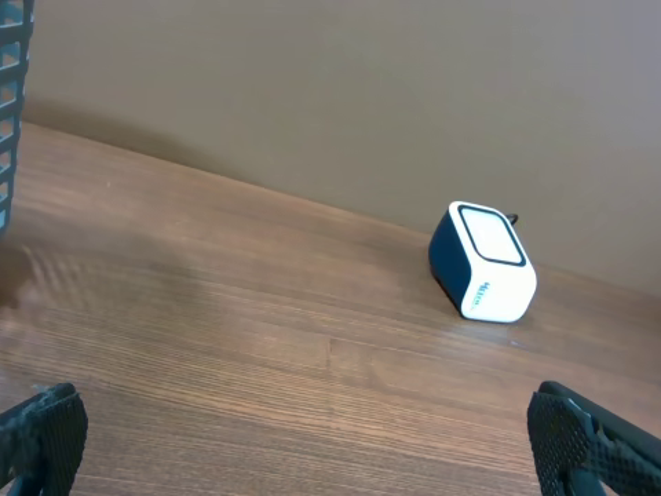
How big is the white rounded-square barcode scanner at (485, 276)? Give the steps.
Physical size: about 14.4 cm
Opposite edges: (450, 205), (508, 321)
Apparent size = sqrt((508 - 450)^2 + (321 - 205)^2) = 130 px
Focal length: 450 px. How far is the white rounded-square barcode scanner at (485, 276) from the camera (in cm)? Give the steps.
Depth = focal length * physical size / apparent size = 450 * 14.4 / 130 = 49.8 cm
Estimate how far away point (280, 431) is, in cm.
29.5
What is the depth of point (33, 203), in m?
0.43
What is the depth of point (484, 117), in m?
0.57
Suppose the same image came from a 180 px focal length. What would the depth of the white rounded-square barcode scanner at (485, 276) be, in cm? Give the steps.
Depth = focal length * physical size / apparent size = 180 * 14.4 / 130 = 19.9 cm
